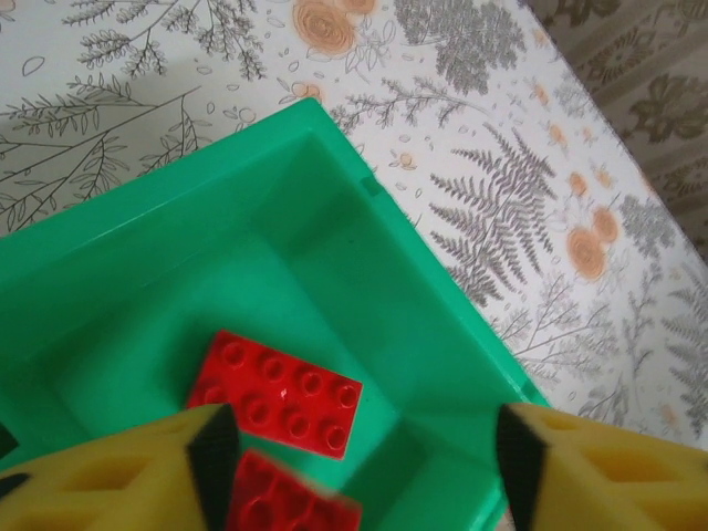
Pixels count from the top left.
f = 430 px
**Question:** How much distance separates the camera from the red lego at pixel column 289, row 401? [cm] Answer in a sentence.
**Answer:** The red lego at pixel column 289, row 401 is at a depth of 16.3 cm.

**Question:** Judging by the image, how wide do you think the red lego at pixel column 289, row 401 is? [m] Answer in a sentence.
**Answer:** The red lego at pixel column 289, row 401 is roughly 0.030 m across.

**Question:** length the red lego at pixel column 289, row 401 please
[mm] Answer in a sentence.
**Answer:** In real life, the red lego at pixel column 289, row 401 is about 61 mm long.

